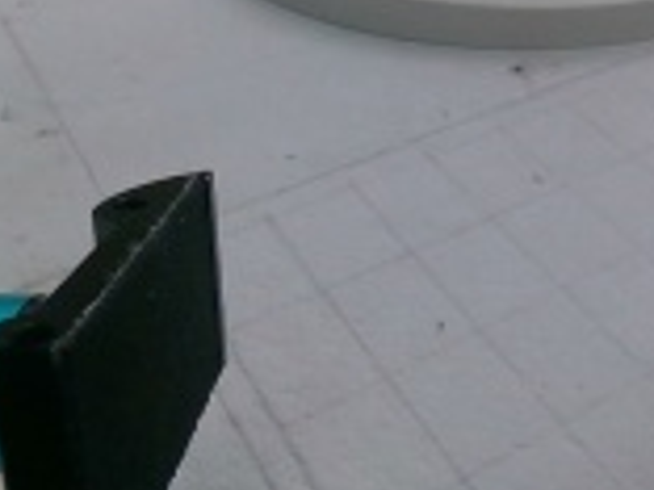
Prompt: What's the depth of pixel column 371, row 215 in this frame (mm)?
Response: 191 mm

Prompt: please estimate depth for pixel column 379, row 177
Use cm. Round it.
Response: 20 cm

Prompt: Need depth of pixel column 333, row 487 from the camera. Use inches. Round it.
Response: 6 in

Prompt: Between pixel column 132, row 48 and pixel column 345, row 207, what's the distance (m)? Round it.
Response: 0.09 m

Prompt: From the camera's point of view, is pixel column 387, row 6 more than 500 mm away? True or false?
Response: False

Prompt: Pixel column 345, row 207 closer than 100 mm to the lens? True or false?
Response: False

